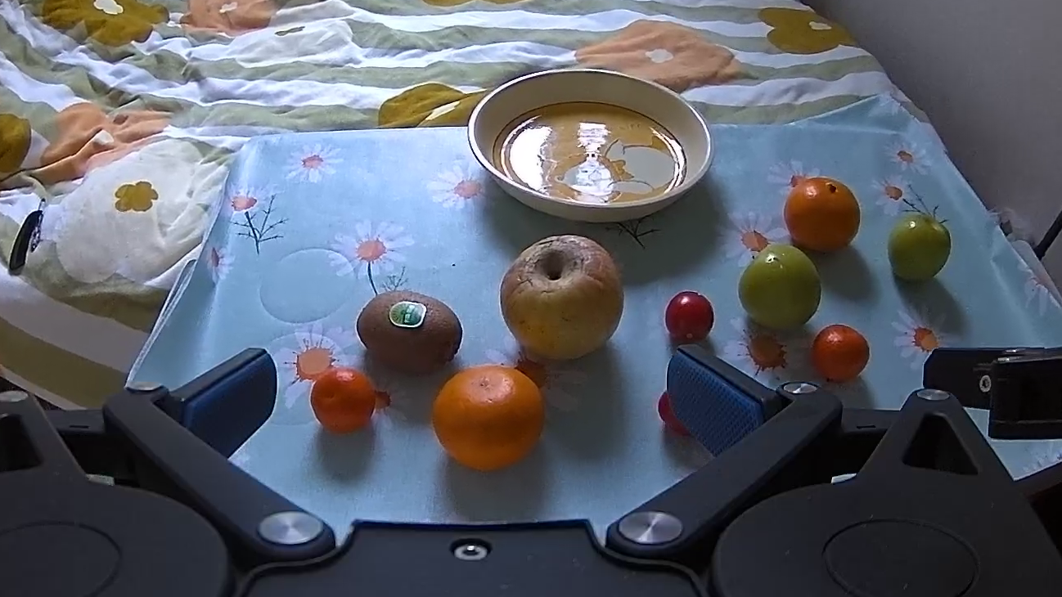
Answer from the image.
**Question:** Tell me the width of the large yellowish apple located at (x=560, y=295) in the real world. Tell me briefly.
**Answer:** The large yellowish apple located at (x=560, y=295) has a width of 6.9 centimetres.

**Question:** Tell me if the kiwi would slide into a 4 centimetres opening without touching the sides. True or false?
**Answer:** False

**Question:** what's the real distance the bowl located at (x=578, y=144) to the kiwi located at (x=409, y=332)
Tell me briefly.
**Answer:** Straight-line distance, the bowl located at (x=578, y=144) to the kiwi located at (x=409, y=332): 25.1 centimetres.

